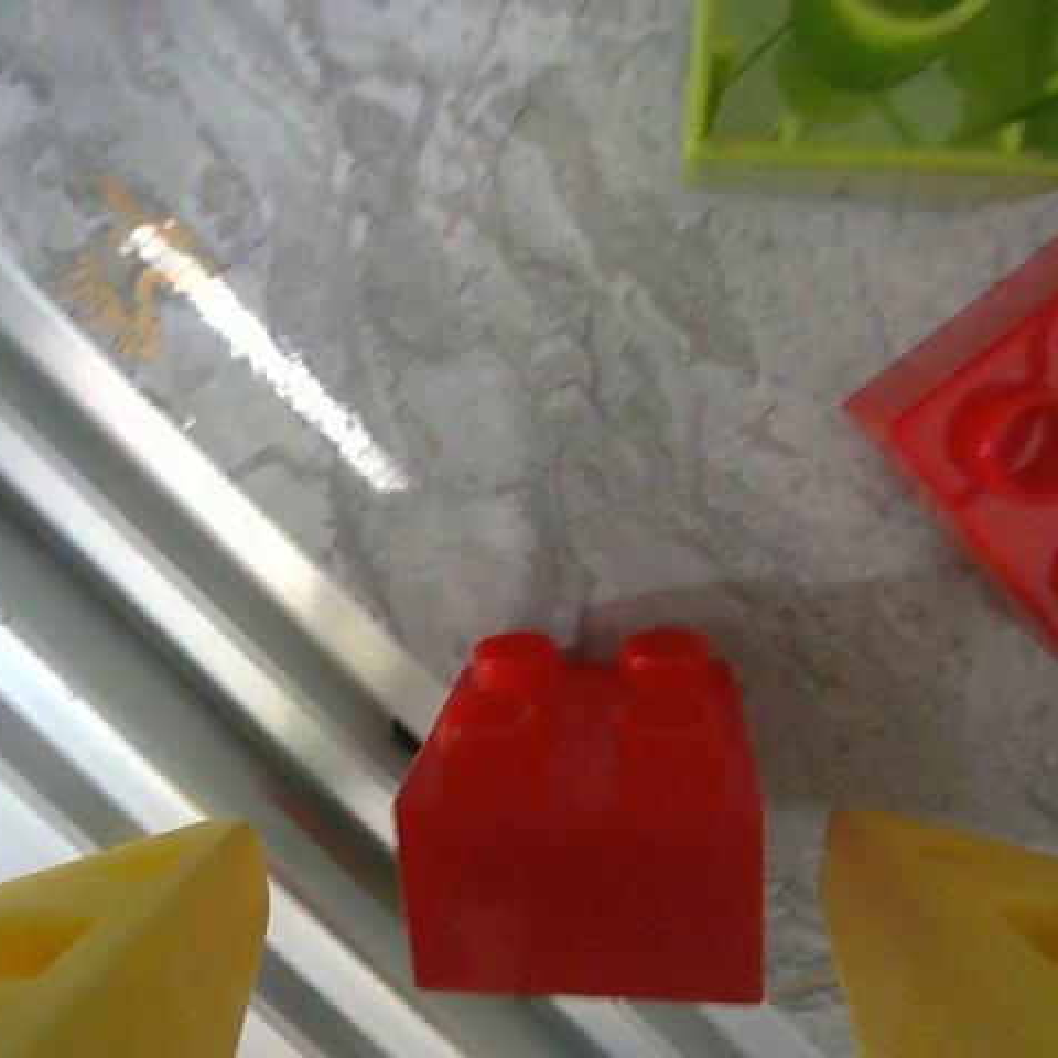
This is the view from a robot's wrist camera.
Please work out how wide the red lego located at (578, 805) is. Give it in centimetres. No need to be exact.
approximately 3 cm
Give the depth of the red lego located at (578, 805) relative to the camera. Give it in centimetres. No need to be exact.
approximately 7 cm
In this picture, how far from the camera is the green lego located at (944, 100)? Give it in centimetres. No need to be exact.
approximately 8 cm
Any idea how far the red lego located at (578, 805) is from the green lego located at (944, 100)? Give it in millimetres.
approximately 73 mm
